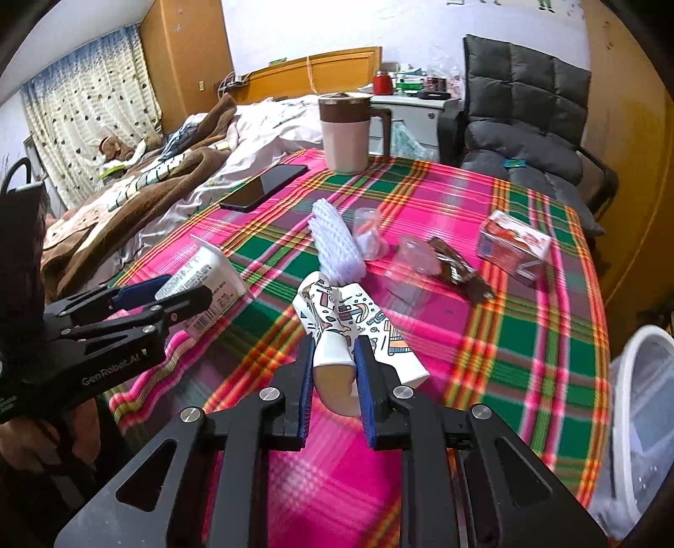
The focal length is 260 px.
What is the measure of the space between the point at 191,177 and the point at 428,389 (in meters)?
0.588

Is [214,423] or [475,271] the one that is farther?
[475,271]

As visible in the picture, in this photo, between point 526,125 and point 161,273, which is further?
point 526,125

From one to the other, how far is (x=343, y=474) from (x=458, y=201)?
0.268m

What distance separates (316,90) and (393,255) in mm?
1089

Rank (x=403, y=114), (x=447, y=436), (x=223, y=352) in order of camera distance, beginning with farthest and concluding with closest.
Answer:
(x=403, y=114)
(x=223, y=352)
(x=447, y=436)

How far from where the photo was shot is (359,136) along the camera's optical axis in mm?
281

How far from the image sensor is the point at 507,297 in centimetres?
15.3

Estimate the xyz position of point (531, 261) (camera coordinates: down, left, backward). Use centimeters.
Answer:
(-1.5, -14.6, -14.6)

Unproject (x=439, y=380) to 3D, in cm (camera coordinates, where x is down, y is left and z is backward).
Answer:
(5.2, -5.8, -12.3)

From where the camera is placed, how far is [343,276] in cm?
16.6

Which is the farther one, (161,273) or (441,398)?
(161,273)

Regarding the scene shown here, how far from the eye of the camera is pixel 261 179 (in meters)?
0.340

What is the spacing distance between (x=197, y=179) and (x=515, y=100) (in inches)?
29.95

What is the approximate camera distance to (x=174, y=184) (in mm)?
477

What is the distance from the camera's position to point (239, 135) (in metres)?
0.846

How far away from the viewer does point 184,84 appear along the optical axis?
95.7 centimetres

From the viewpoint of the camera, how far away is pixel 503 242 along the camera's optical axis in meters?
0.160

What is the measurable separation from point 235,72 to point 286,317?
1.666m

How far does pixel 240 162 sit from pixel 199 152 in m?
0.114

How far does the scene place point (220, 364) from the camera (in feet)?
0.478

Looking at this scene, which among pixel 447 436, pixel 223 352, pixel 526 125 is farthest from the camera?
pixel 526 125

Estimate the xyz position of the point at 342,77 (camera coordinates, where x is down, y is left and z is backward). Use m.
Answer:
(-0.831, -0.050, -0.806)
